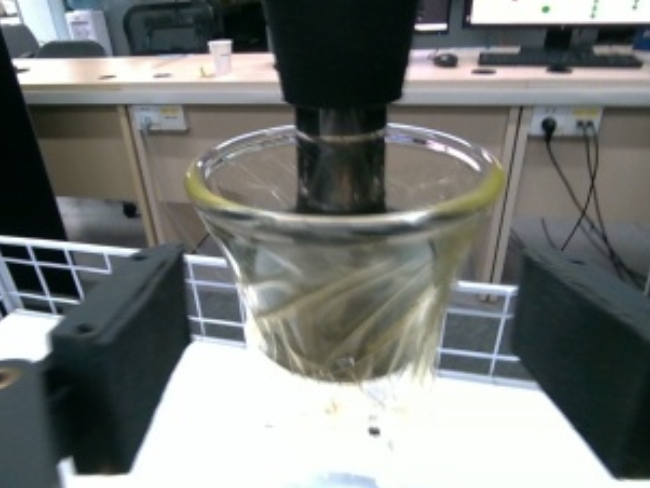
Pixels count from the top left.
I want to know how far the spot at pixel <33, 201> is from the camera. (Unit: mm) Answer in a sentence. The camera is separated from the spot at pixel <33, 201> by 1265 mm.
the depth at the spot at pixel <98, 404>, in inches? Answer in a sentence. The z-distance from the camera to the spot at pixel <98, 404> is 2.6 in.
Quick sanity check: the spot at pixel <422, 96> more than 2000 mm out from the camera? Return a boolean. false
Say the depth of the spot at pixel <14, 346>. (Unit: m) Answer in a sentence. From where the picture was taken, the spot at pixel <14, 346> is about 0.256 m away.
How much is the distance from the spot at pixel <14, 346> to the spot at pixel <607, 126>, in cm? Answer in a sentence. The segment joining the spot at pixel <14, 346> and the spot at pixel <607, 126> has a length of 137.7 cm.
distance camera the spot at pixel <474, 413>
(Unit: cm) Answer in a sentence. The estimated depth of the spot at pixel <474, 413> from the camera is 21.2 cm.
